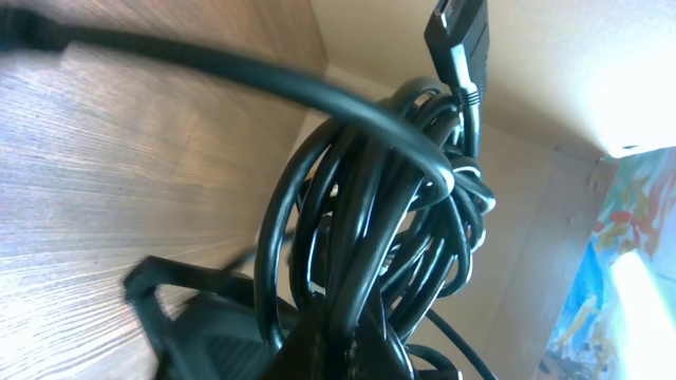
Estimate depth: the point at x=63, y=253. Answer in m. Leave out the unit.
0.335
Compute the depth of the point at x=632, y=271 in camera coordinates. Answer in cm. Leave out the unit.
213.3
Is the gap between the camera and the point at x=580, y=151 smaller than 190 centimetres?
Yes.
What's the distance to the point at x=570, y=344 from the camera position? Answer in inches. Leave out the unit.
91.9
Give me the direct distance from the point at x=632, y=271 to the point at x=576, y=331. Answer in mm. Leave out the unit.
548
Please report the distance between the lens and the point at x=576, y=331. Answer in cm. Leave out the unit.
233.5
